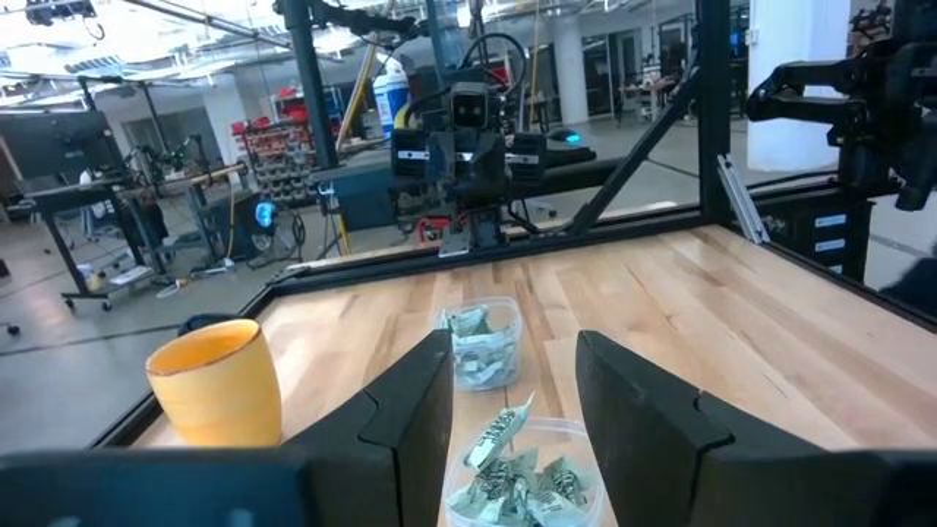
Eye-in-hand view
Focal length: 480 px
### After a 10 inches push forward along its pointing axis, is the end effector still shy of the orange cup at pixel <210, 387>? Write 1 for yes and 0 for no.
0

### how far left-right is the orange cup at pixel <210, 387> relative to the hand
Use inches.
left 7.5 inches

